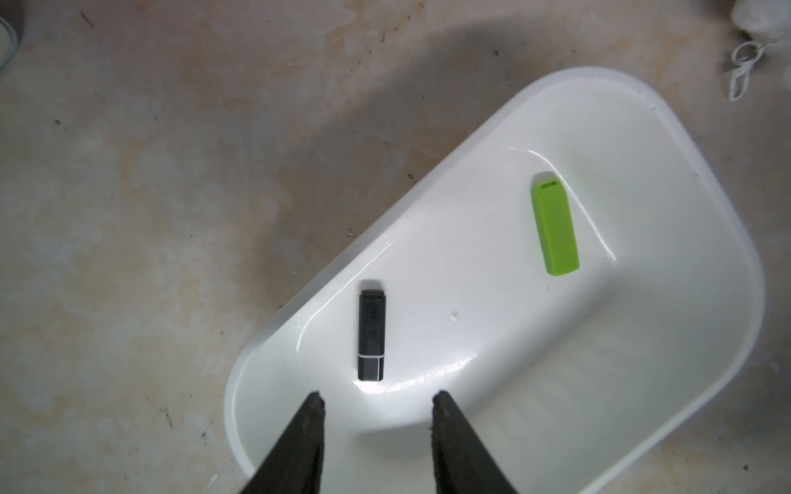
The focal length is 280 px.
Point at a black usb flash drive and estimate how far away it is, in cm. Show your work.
Pixel: (371, 336)
Opposite edges: (370, 381), (372, 289)
Size in pixels = √((372 − 370)² + (381 − 289)²) = 92 px
Real size ≈ 5.8 cm
Distance = focal length × real size / size in pixels = 280 × 5.8 / 92 = 17.7 cm
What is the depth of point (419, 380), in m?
0.193
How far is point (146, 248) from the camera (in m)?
0.181
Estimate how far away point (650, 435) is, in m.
0.125
